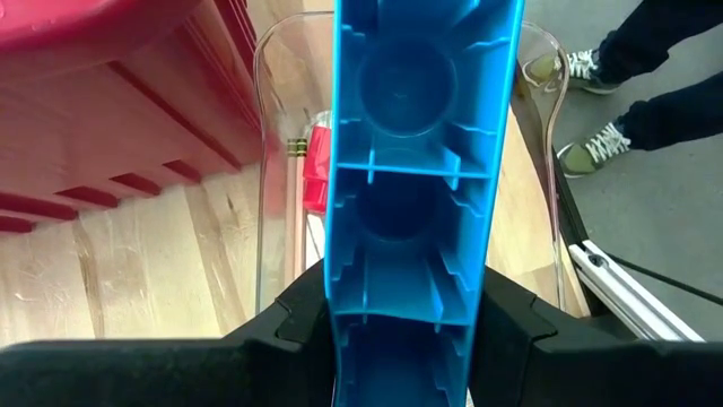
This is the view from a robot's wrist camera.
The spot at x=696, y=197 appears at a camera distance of 104.6 centimeters.
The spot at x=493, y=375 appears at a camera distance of 7.4 centimeters.
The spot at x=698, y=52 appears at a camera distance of 114.4 centimeters.
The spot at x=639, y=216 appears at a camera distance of 103.1 centimeters.
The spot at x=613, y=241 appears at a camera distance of 101.8 centimeters.
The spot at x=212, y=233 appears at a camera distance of 27.7 centimeters.
